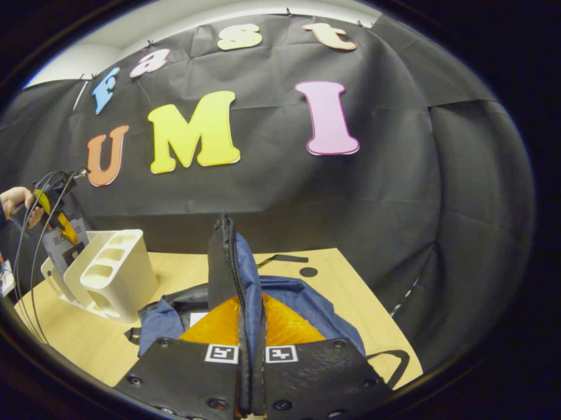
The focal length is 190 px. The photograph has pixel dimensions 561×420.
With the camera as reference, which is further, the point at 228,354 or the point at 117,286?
the point at 117,286

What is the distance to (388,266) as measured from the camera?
0.623 metres

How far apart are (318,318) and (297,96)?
0.685m

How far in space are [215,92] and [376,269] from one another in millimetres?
935

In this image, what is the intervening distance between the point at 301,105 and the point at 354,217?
444 mm

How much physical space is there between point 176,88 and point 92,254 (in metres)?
0.738

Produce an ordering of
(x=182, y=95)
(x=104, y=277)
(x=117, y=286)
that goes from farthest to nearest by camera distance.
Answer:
1. (x=182, y=95)
2. (x=104, y=277)
3. (x=117, y=286)

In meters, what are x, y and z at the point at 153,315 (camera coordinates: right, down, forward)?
(-0.259, 0.249, 0.278)

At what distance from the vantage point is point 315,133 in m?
0.539

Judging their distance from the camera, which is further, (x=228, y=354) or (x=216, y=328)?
(x=216, y=328)

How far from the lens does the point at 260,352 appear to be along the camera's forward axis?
6.5 centimetres

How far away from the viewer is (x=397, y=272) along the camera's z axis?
2.030 ft

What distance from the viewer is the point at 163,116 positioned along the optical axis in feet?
1.833

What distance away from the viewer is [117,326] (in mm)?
225

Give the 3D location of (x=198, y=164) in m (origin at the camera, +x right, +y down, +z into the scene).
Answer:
(-0.267, -0.181, 0.594)

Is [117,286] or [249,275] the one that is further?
[117,286]

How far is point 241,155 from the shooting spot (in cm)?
58.0

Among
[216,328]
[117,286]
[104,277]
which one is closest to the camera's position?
[216,328]

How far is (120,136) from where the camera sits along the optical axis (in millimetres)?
568

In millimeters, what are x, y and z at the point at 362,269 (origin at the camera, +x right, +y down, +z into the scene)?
(319, 240, 651)

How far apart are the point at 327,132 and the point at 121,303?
718 mm

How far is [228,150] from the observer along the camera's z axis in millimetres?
580

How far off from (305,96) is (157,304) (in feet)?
2.541
